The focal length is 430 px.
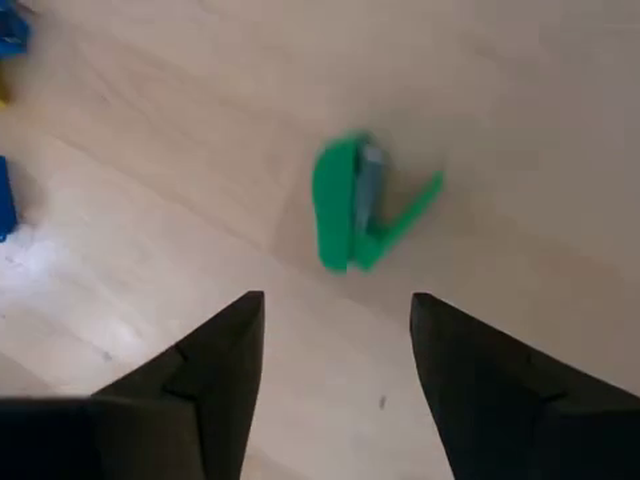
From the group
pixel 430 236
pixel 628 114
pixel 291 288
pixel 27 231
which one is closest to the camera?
pixel 628 114

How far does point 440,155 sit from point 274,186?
0.05 meters

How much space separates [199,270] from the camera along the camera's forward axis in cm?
16.6

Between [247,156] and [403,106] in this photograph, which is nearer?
[403,106]

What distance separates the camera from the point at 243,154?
0.14 meters

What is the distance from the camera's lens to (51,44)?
0.15 meters

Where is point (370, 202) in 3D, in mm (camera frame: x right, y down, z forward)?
(14, -11, 123)

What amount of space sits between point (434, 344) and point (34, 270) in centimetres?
19.7

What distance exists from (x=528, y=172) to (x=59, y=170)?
0.17m

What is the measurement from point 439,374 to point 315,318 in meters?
0.07

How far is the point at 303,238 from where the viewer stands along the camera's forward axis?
145 millimetres

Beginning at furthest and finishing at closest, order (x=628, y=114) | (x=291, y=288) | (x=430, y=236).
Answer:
(x=291, y=288), (x=430, y=236), (x=628, y=114)

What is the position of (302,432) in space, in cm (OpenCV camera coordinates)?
(-0.7, 7.9, 17.6)

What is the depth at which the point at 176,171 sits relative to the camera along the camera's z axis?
0.15 metres

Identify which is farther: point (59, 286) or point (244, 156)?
point (59, 286)

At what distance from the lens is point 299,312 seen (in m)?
0.16

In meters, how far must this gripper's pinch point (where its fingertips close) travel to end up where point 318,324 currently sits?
0.05

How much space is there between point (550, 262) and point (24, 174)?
20.5 centimetres

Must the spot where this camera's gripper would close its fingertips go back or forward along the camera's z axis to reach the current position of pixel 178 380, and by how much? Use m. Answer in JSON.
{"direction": "back", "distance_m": 0.047}

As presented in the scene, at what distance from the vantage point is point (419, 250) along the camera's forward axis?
0.13 metres

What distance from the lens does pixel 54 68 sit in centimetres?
15.8

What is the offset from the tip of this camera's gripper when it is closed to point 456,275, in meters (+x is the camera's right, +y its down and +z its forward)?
(0.034, -0.008, 0.022)

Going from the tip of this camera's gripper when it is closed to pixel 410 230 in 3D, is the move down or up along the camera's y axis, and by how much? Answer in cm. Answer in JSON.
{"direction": "up", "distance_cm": 2.2}

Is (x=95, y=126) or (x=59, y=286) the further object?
(x=59, y=286)

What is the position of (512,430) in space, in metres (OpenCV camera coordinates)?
(0.029, 0.029, 0.066)

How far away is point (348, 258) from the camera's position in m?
0.13

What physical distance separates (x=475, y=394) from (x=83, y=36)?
16.4cm
